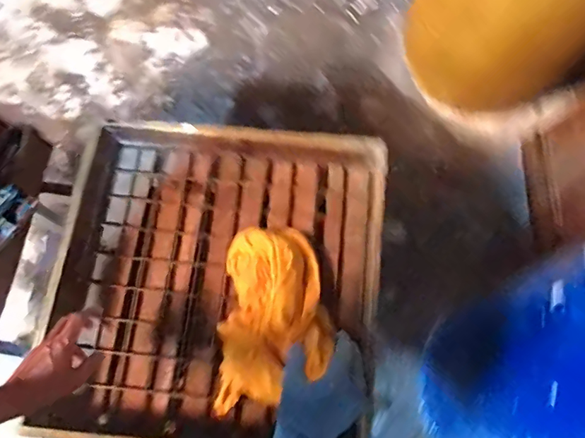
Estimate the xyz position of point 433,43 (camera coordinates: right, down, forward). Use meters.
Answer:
(0.476, -0.594, 1.580)

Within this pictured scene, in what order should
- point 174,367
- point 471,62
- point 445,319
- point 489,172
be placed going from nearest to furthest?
point 174,367, point 445,319, point 471,62, point 489,172

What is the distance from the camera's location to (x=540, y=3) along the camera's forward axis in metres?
1.195

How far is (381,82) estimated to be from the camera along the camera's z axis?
1.792 meters

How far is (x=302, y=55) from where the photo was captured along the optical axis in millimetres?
1661

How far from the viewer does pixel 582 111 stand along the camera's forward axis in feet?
4.749

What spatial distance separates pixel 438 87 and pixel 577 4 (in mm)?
566

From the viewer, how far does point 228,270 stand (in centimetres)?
86.1

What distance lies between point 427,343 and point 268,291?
77.0cm

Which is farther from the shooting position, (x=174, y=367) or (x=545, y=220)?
(x=545, y=220)

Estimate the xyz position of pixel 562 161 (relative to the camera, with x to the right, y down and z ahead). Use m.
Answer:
(0.853, -0.181, 1.478)

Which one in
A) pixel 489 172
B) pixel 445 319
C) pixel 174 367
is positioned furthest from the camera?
pixel 489 172

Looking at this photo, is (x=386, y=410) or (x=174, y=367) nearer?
(x=174, y=367)

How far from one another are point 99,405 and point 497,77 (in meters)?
1.443

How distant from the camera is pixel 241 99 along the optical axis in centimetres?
174.8

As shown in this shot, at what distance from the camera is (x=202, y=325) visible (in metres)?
0.850

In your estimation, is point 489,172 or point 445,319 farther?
point 489,172

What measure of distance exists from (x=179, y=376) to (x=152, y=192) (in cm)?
35.6

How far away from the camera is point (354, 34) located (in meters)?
1.832

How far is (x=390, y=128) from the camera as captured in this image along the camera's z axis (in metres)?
1.822

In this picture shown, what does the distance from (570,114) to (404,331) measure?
2.849 ft

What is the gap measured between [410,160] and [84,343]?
4.446ft

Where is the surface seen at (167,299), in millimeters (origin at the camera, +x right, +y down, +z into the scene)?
(-227, 147, 860)
